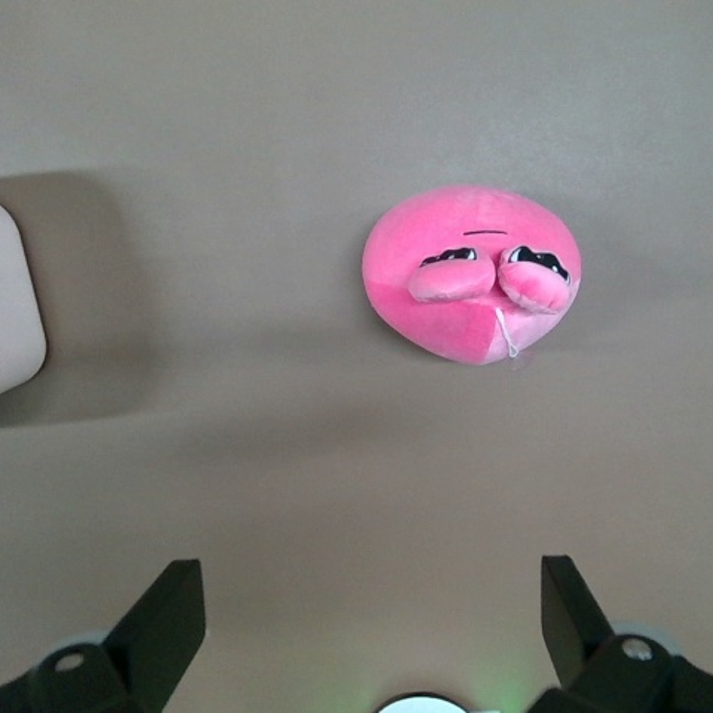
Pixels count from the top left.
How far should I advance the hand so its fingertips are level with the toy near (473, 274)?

9.5 inches

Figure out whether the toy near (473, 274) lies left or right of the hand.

right

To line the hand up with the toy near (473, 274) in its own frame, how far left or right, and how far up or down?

right: 2.2 inches and up: 3.6 inches

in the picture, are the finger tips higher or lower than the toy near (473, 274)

lower

